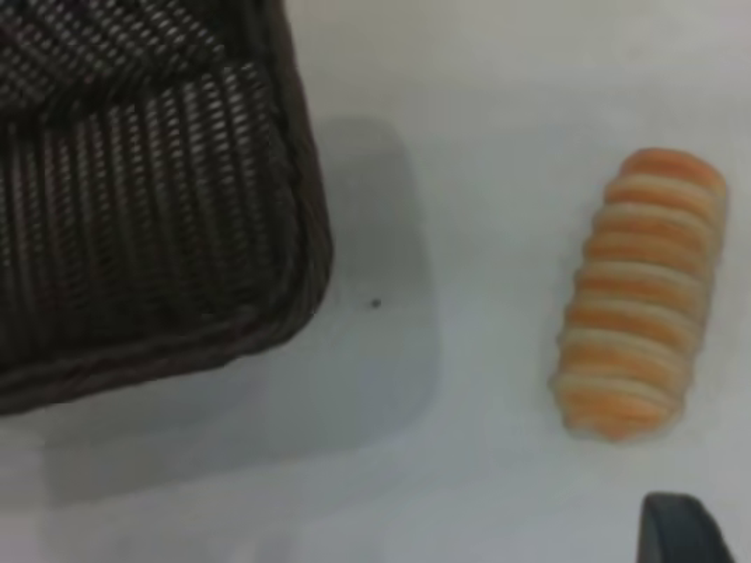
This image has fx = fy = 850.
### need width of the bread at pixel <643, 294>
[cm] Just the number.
6.2

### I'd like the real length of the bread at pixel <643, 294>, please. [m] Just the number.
0.143

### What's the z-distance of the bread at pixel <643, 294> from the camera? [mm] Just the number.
384

